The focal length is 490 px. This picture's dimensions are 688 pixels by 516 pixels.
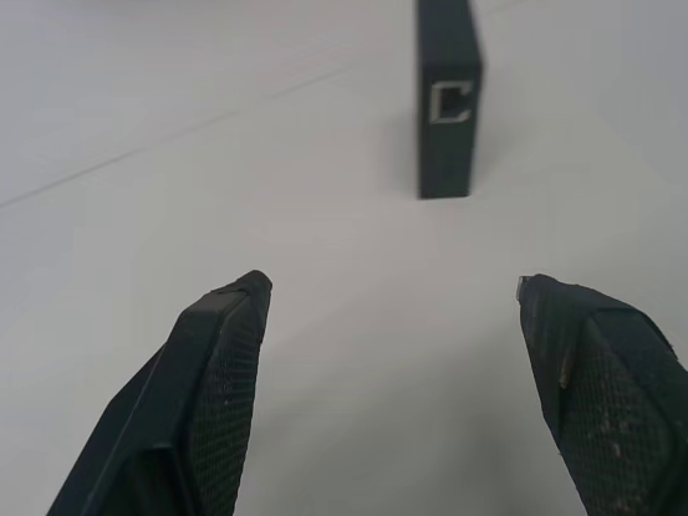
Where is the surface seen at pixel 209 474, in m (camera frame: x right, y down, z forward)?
(-0.018, 0.029, 0.067)

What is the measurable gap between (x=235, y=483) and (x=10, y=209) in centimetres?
21.3

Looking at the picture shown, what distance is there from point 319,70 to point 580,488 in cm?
23.3

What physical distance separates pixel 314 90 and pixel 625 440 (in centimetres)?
22.0

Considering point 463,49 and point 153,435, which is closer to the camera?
point 153,435

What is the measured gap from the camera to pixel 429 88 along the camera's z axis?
154 millimetres

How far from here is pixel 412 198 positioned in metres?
0.193

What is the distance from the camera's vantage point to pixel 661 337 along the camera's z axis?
6.8cm

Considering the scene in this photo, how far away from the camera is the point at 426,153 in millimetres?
171

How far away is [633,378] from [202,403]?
0.182 ft

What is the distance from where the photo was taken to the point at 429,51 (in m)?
0.152

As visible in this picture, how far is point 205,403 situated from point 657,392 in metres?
0.057

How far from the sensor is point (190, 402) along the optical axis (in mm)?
62

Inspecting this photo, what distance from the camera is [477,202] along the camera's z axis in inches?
7.40

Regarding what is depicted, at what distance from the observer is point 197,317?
0.076 metres

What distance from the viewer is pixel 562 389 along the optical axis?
0.080m

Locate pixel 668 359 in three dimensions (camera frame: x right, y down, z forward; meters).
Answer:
(0.043, 0.014, 0.064)

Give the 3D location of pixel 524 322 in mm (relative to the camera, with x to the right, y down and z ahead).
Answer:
(36, 13, 99)

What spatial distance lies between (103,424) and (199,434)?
0.039 ft
